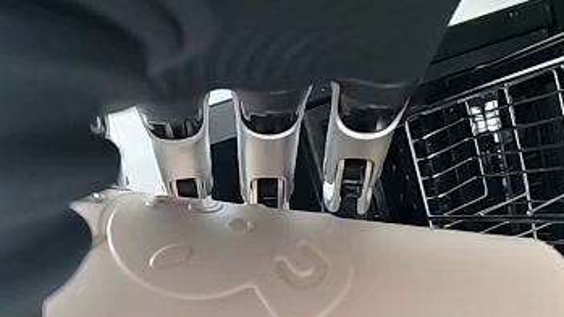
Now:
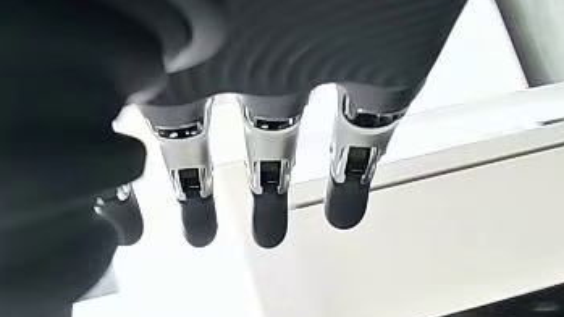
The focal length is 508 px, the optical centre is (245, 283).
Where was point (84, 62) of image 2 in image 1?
on the gripper
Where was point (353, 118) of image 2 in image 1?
on the gripper
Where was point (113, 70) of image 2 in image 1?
on the gripper
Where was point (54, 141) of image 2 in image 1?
on the gripper
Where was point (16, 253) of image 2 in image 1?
on the gripper
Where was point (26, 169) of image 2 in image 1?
on the gripper
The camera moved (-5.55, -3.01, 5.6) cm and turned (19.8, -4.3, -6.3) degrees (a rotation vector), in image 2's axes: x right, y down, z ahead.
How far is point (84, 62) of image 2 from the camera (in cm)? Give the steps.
In image 1: it moves with the camera, so can't triangulate
Depth ≈ 5.0 cm
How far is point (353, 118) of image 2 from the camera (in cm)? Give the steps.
In image 1: it moves with the camera, so can't triangulate
Depth ≈ 13.0 cm
